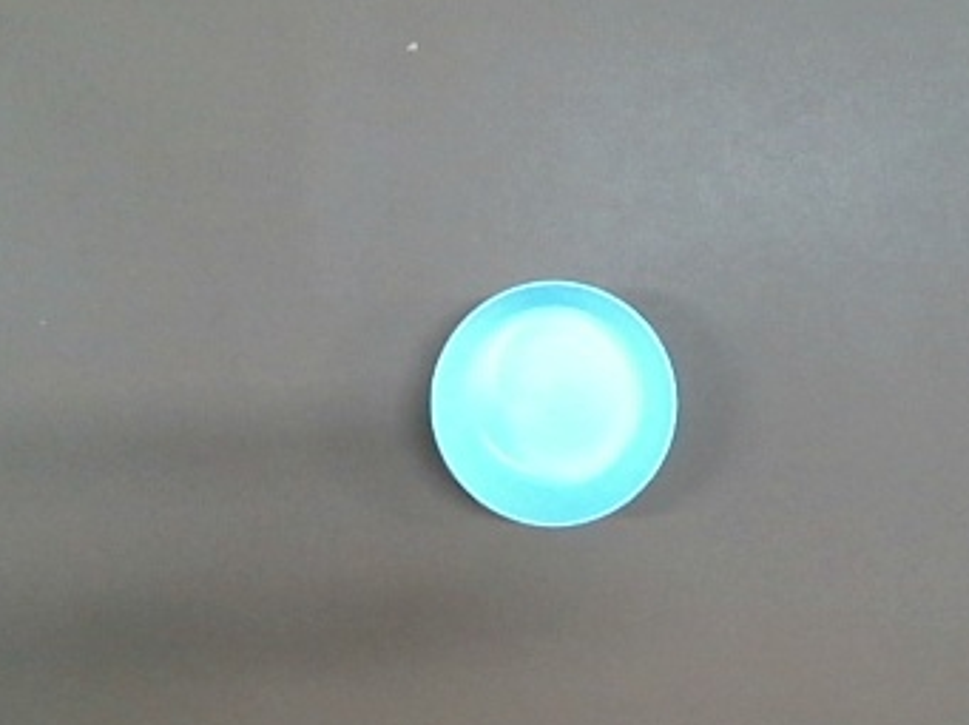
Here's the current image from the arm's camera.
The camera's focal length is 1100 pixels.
1. How wide does the blue bowl measure?
about 12.3 centimeters
2. What's the range from the camera to the blue bowl?
about 57.1 centimeters
